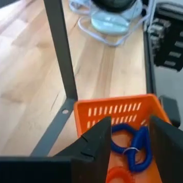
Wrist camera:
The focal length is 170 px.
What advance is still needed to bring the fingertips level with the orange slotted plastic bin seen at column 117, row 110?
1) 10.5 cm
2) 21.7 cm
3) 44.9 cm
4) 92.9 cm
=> 1
